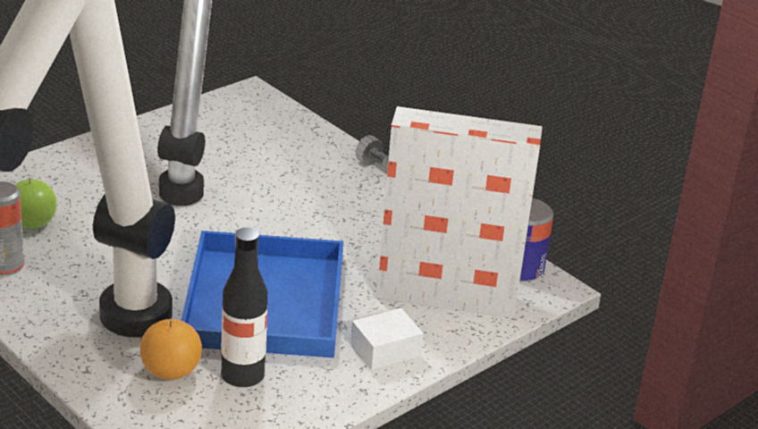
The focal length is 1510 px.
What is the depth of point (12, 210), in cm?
216.8
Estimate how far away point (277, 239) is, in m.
2.301
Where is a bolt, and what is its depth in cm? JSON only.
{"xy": [371, 151], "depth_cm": 254.2}
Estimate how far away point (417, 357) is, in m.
2.130
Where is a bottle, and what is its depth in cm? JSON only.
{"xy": [244, 315], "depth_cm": 198.2}
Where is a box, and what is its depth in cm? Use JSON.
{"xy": [386, 339], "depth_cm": 209.2}
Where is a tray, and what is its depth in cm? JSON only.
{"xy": [290, 286], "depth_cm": 224.6}
